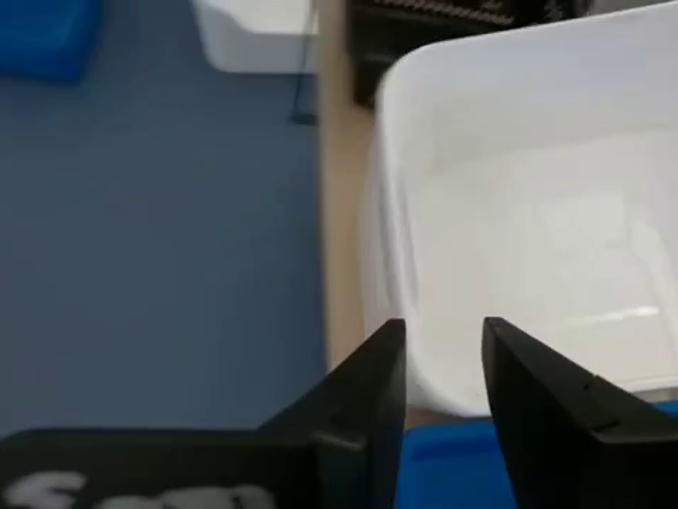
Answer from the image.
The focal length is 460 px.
The in-plane displacement between the gripper axis and the blue basket at (34, 51) amounts to 0.284 metres left and 0.080 metres up.
I need to move sideways to line up with the white basket at (609, 204), and the move is 0.098 metres right.
The approach-axis offset between the TCP and the white basket at (609, 204) is 0.138 metres.
Only counting the approach direction, the blue basket at (34, 51) is forward of the fingertip plane by 0.273 metres.
